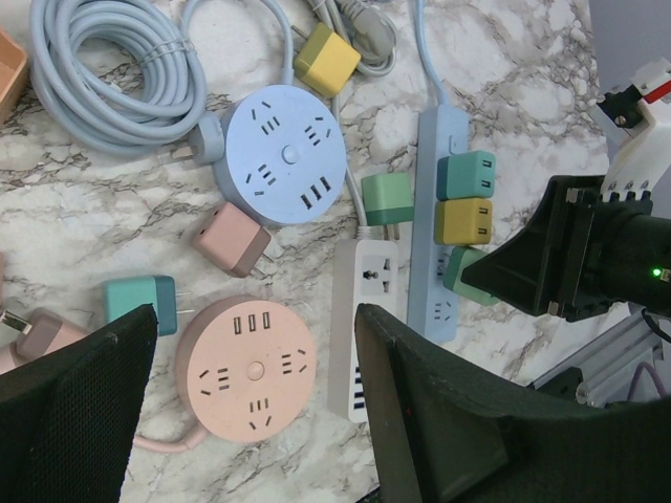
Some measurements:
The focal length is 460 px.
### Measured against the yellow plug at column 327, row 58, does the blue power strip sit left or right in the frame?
Right.

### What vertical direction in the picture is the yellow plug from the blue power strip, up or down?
Up.

